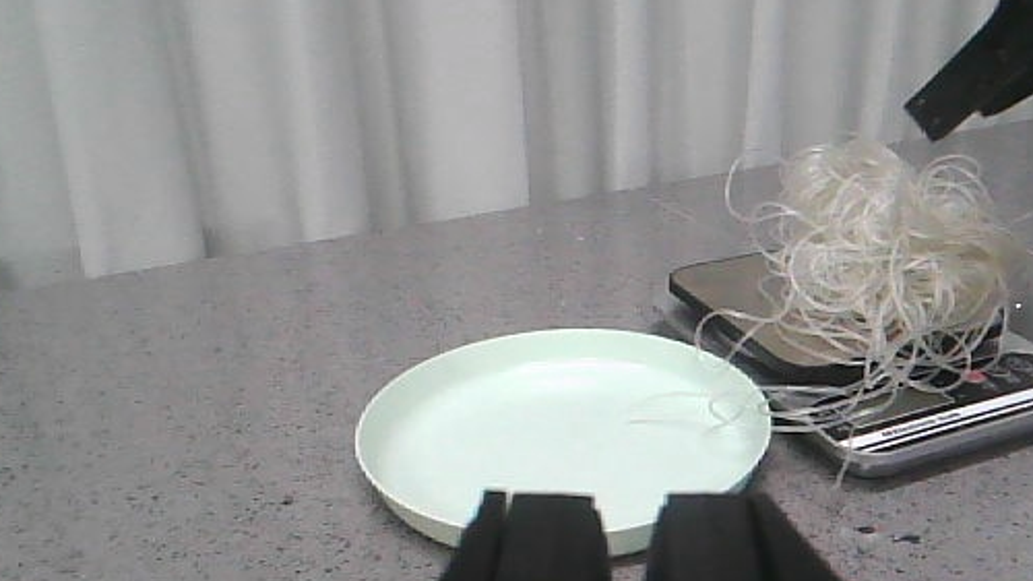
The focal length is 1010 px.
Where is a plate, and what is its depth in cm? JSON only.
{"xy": [622, 418], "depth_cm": 48.6}
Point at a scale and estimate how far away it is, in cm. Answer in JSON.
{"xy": [1023, 387], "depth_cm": 47.4}
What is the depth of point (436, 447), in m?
0.467
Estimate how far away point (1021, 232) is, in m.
0.738
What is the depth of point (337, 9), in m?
0.719
